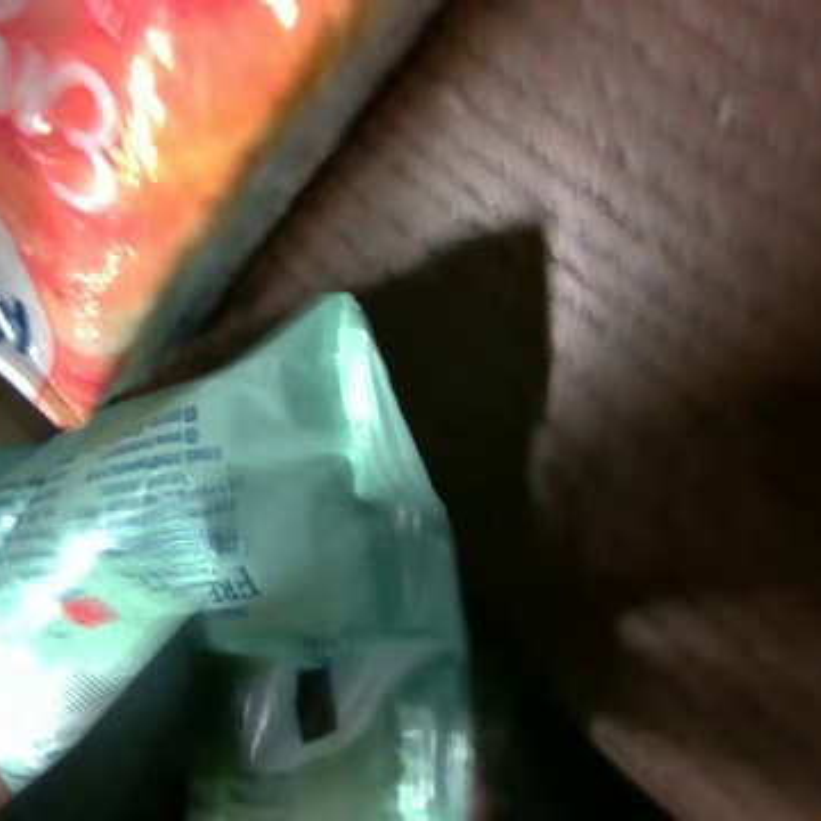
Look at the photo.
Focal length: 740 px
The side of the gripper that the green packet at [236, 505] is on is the left.
